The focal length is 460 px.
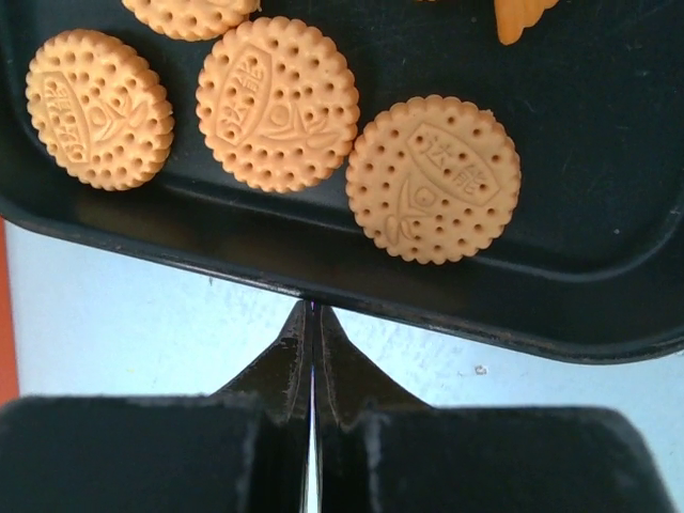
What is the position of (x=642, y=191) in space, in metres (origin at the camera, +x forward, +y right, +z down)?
(0.131, 0.083, -0.018)

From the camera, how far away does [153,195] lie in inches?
6.00

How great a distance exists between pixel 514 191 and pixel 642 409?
0.099m

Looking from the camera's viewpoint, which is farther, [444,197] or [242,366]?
[242,366]

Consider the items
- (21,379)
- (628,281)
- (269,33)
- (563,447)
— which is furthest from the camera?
(21,379)

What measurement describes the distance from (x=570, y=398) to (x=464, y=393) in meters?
0.036

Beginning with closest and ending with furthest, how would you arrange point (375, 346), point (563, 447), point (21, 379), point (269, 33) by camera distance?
point (563, 447), point (269, 33), point (375, 346), point (21, 379)

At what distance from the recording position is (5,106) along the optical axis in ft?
0.488

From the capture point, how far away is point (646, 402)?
162 millimetres

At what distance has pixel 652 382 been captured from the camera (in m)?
0.158

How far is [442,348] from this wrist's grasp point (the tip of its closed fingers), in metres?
0.052

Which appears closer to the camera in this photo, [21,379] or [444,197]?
[444,197]

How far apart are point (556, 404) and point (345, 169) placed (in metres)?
0.114

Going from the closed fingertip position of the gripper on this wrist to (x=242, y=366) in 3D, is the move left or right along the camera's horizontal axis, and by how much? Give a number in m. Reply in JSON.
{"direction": "left", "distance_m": 0.032}

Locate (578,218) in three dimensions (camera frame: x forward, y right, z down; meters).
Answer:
(0.137, 0.069, -0.011)

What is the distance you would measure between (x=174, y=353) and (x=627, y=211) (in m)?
0.173

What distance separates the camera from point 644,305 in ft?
0.436

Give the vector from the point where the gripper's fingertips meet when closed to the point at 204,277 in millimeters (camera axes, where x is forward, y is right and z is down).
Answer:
(23, -43, -9)

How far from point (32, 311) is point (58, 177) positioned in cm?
8.0

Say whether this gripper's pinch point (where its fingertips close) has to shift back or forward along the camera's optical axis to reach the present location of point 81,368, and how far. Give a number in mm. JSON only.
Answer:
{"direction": "forward", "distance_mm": 58}

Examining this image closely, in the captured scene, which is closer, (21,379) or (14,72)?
(14,72)

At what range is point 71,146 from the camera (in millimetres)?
143

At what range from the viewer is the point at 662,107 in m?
0.120

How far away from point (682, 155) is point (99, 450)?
0.147m

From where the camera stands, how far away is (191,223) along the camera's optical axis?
0.474 ft

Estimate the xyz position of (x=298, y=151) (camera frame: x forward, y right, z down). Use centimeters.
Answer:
(13.2, -1.3, -3.0)

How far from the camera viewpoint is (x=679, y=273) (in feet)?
0.426
